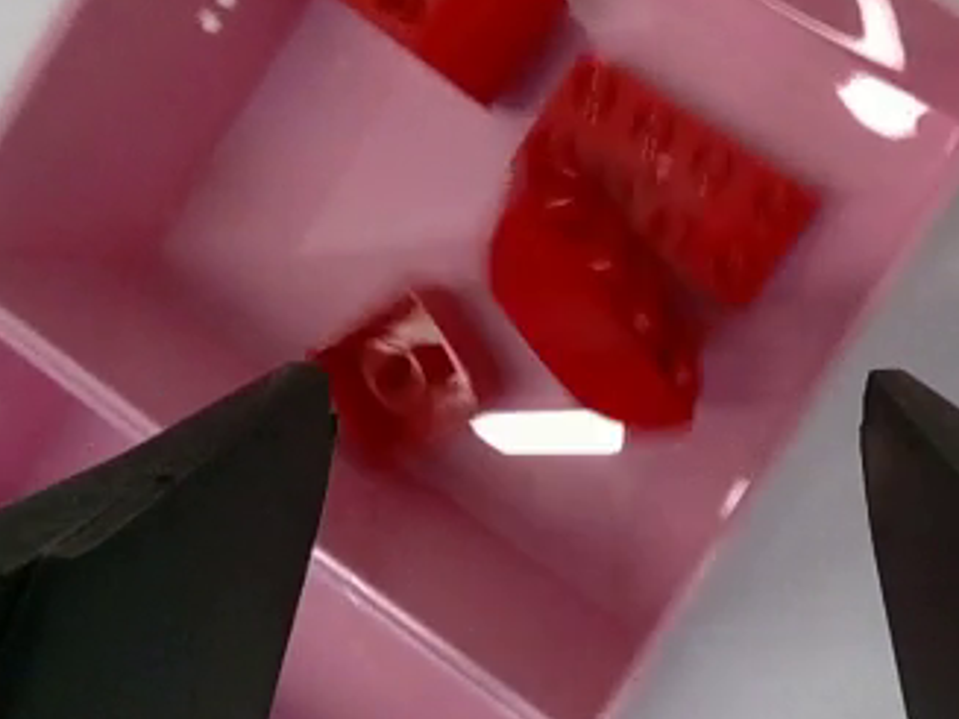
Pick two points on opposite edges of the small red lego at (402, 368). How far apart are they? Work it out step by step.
Real size ~ 3.2 cm
Edges: (372, 314), (439, 432)
Size in the image = sqrt((439 - 372)**2 + (432 - 314)**2) = 136 px
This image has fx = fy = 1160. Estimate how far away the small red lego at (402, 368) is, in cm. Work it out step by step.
Distance = focal length * real size / size in the image = 1160 * 3.2 / 136 = 27.3 cm
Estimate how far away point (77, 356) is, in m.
0.229
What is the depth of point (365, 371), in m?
0.266
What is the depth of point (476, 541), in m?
0.265
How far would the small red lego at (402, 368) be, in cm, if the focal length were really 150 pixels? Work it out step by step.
Distance = focal length * real size / size in the image = 150 * 3.2 / 136 = 3.5 cm
